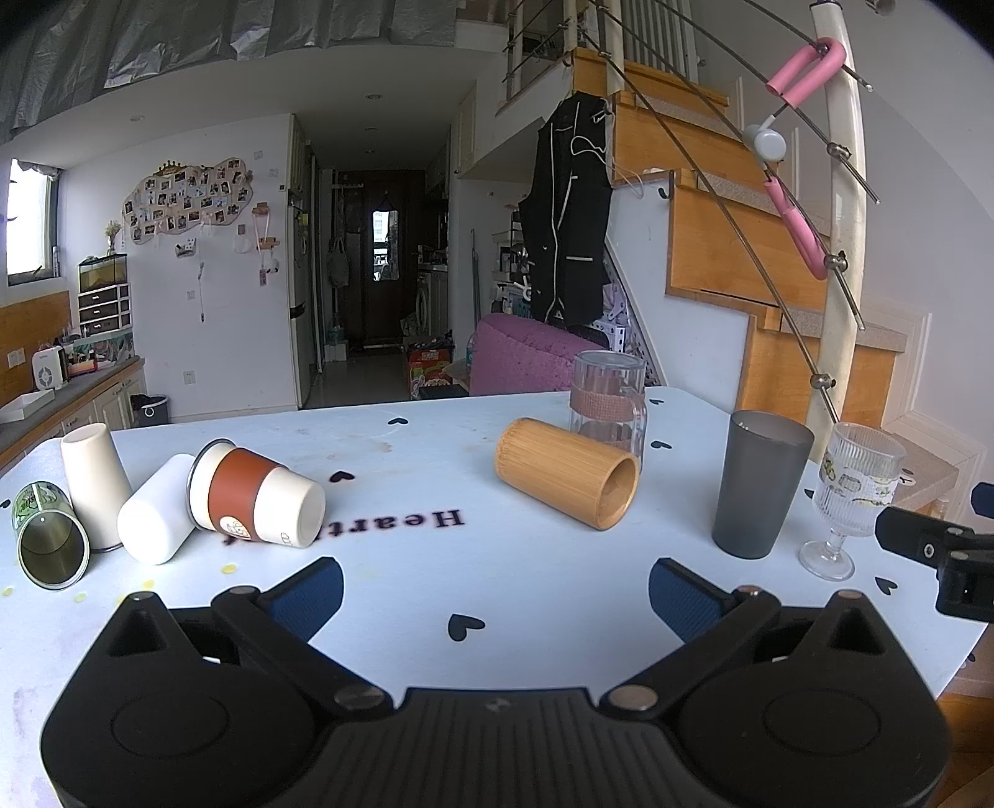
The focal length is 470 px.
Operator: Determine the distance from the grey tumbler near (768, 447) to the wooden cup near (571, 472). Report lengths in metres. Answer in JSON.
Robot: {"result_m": 0.162}
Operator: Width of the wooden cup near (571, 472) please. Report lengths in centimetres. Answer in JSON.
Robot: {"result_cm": 6.7}
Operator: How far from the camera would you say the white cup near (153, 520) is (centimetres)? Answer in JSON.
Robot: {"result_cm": 29.3}
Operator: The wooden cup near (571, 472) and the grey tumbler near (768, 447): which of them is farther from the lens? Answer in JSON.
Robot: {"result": "wooden cup"}
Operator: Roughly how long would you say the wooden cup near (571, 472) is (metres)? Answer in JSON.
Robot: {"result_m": 0.133}
